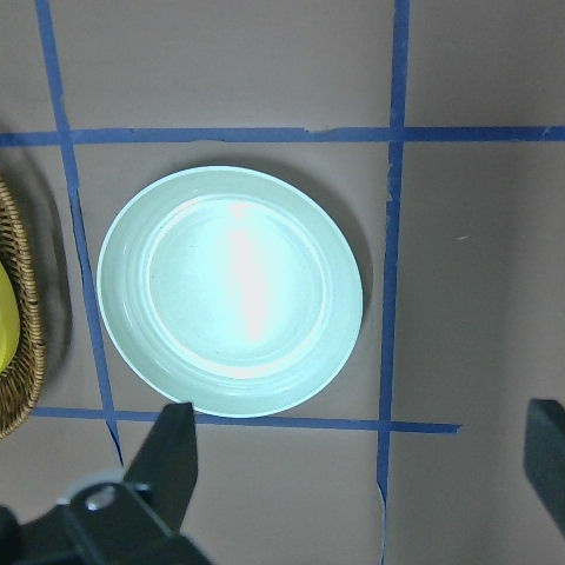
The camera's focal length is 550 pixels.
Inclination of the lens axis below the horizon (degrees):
68°
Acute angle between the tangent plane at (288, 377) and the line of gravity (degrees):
63°
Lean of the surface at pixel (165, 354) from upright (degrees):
65°
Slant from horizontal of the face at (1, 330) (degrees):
65°
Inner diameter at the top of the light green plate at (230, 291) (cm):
18.6 centimeters
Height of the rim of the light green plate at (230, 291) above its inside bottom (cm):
1.9 centimeters
